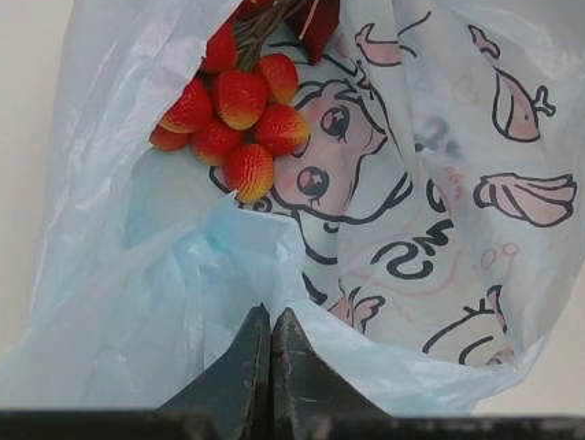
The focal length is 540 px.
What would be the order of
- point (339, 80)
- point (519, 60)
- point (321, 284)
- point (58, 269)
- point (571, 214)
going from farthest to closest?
point (339, 80) → point (321, 284) → point (519, 60) → point (571, 214) → point (58, 269)

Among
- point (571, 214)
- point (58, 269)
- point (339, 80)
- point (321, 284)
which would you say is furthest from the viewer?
point (339, 80)

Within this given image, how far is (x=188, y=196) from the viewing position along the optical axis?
1.311 ft

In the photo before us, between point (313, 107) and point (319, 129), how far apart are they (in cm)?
2.0

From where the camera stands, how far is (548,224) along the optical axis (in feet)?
0.779

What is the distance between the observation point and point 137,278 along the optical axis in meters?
0.192

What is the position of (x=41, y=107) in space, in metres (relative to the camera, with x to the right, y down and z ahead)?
(-0.207, -0.092, 0.440)

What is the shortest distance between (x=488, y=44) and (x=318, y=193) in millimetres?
160

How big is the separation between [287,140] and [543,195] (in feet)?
0.618

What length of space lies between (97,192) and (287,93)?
227 mm

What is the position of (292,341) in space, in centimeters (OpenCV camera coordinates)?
(0.0, 2.6, 11.4)

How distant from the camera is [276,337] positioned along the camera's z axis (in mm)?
120

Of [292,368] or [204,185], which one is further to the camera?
[204,185]

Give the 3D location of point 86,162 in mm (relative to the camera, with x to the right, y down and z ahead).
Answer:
(-80, -22, 208)

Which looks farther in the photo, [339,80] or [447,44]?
[339,80]

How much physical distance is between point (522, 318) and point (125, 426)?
0.210 m

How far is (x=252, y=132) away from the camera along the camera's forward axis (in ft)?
1.300

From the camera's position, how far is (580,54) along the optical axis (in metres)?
0.261

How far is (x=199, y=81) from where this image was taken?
374 mm

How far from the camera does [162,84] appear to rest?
21.0cm

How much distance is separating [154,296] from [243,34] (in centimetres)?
26.8

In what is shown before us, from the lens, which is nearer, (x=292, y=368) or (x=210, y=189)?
(x=292, y=368)

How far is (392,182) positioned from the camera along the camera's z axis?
0.367 m
